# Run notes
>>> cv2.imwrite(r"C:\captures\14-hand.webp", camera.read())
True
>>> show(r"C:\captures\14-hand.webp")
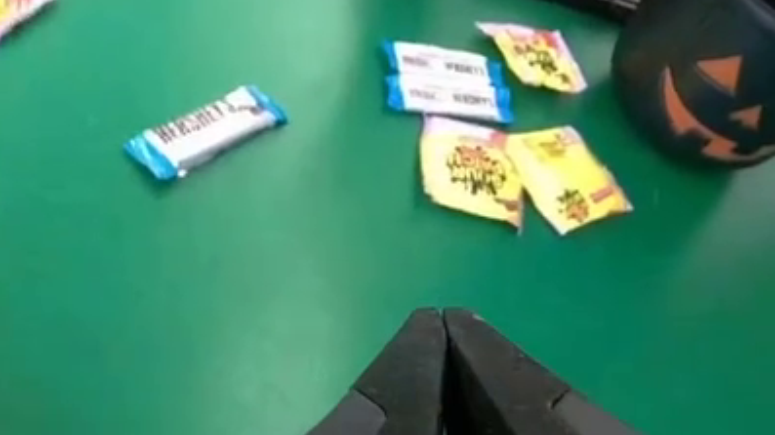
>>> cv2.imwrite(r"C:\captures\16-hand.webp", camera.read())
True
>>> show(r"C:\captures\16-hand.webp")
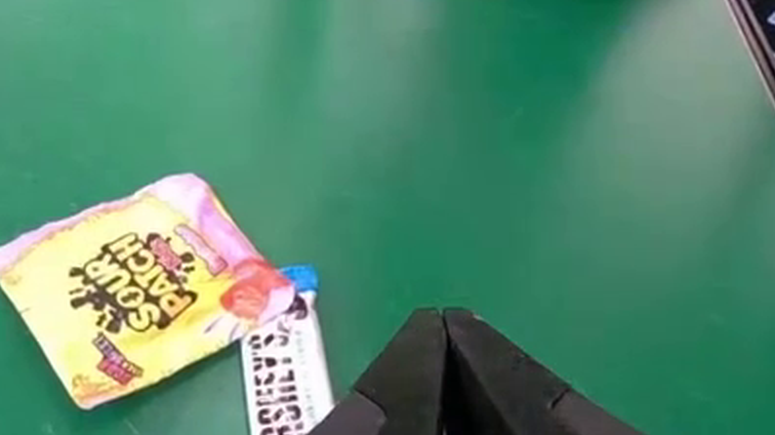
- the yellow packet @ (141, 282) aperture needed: 77 millimeters.
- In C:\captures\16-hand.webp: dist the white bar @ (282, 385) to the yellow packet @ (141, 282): 60 millimeters.
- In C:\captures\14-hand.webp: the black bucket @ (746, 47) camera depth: 382 millimeters.
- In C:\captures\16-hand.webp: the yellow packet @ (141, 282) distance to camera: 216 millimeters.
